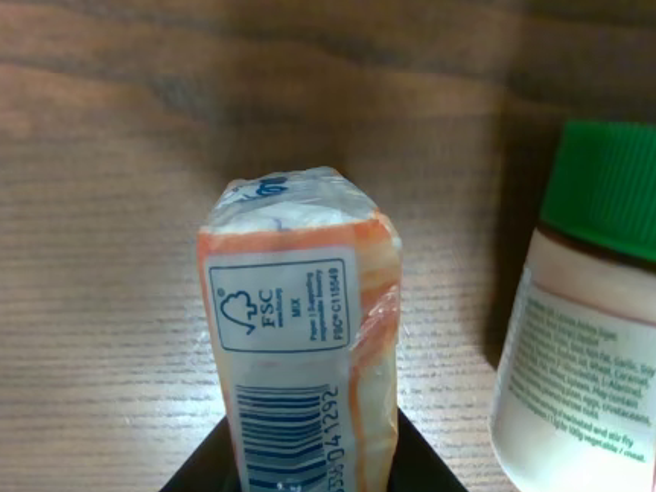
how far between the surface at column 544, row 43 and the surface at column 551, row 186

4.2 cm

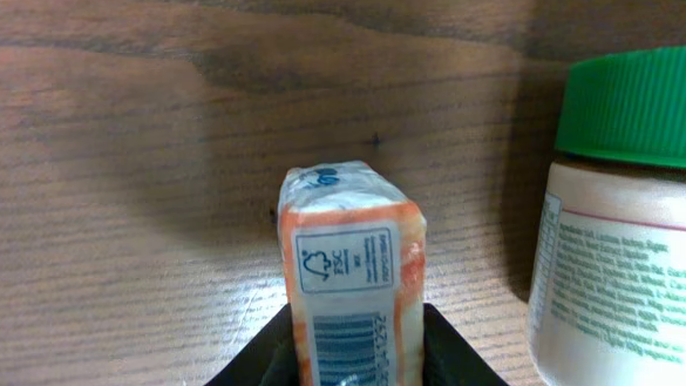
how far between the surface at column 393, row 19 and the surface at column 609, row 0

6.7 cm

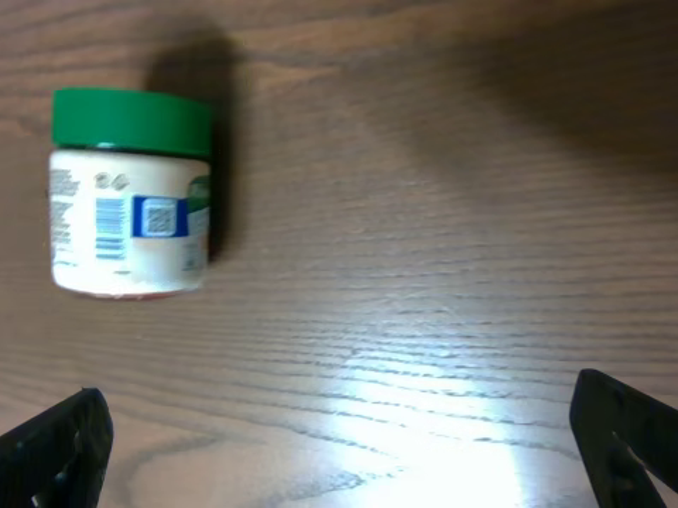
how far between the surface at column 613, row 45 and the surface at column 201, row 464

28.0 cm

